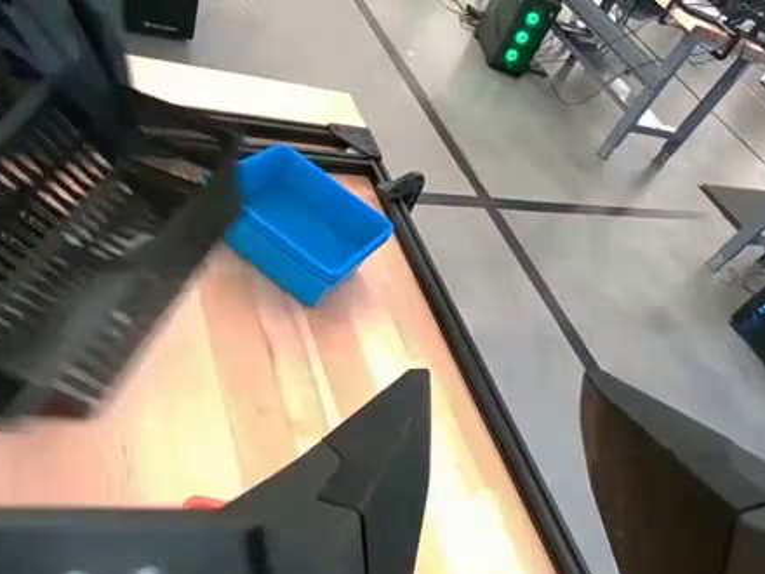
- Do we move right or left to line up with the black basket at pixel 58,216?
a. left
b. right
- a. left
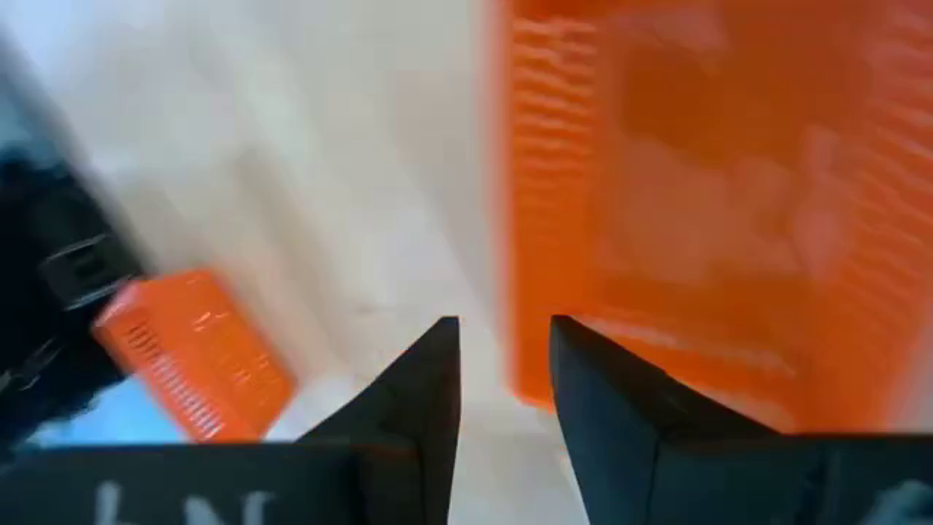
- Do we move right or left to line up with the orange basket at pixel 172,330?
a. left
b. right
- a. left
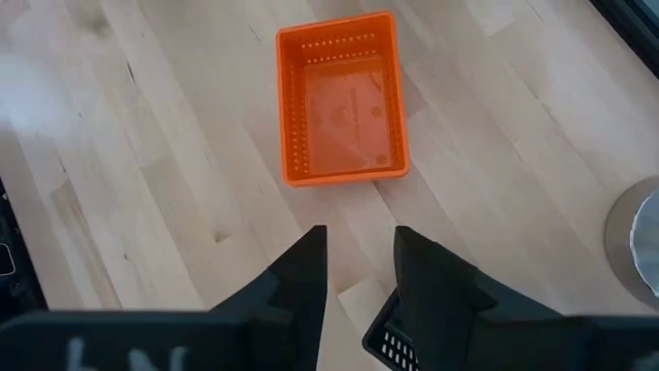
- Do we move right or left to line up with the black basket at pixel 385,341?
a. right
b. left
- a. right
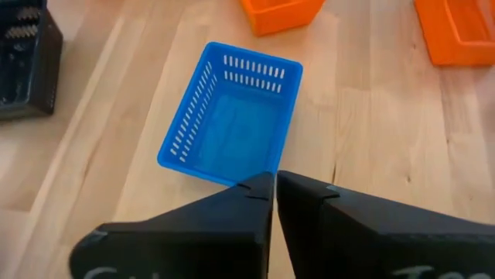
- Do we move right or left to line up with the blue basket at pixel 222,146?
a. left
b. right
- a. left
